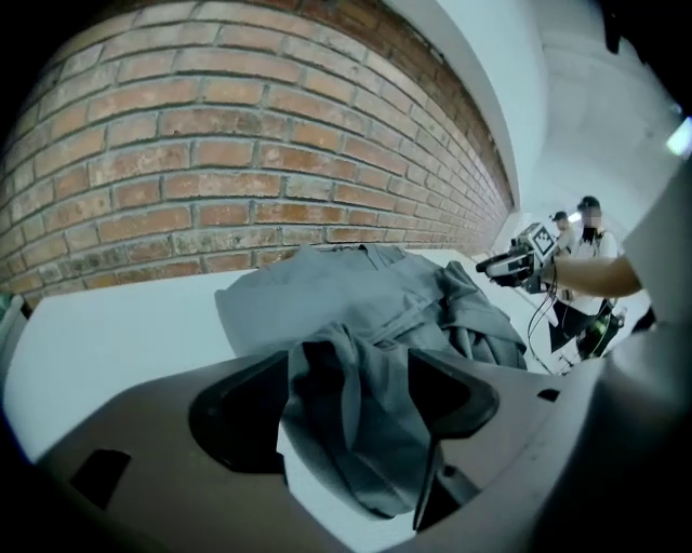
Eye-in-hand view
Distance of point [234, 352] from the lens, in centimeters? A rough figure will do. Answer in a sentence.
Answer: In this image, the depth of point [234, 352] is roughly 16 centimeters.
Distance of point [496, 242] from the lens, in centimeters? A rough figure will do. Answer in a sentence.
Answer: In this image, the depth of point [496, 242] is roughly 206 centimeters.
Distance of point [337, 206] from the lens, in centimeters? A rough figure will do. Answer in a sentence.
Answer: In this image, the depth of point [337, 206] is roughly 42 centimeters.
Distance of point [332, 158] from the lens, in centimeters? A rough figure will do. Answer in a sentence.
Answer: In this image, the depth of point [332, 158] is roughly 33 centimeters.
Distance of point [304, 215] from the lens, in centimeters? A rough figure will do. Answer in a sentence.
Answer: In this image, the depth of point [304, 215] is roughly 38 centimeters.
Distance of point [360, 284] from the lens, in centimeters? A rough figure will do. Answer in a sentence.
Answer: In this image, the depth of point [360, 284] is roughly 32 centimeters.
